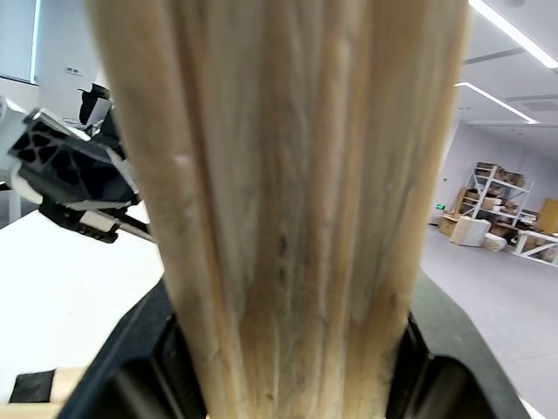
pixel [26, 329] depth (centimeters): 26.8
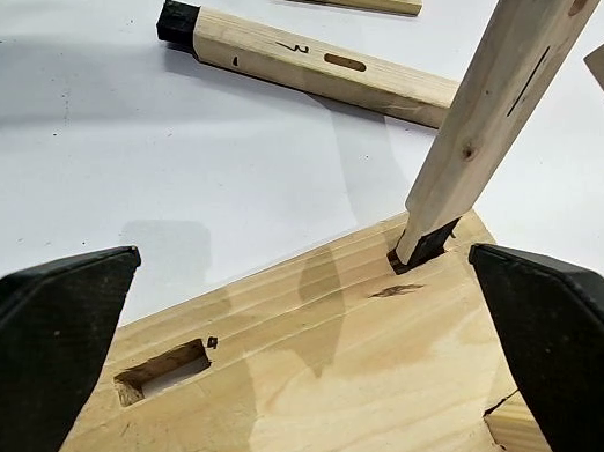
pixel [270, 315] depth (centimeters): 16.5
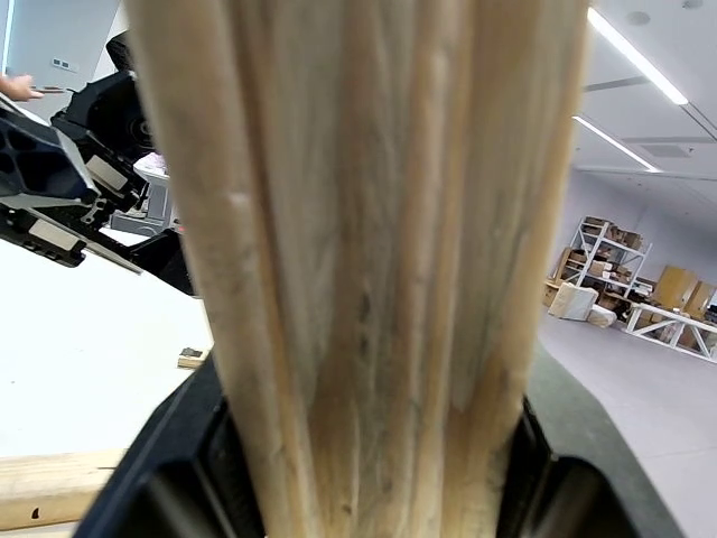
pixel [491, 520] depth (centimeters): 6.3
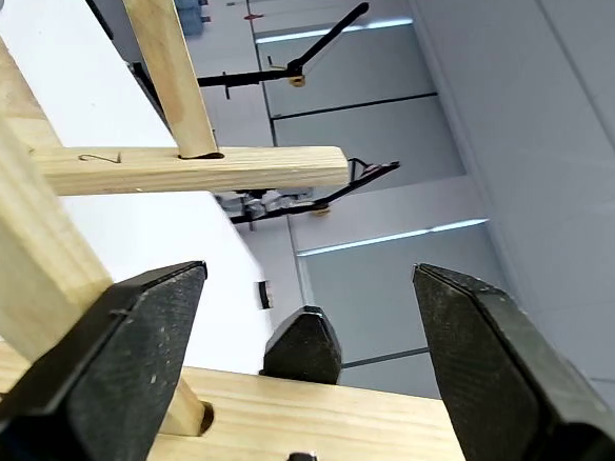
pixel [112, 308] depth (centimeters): 6.5
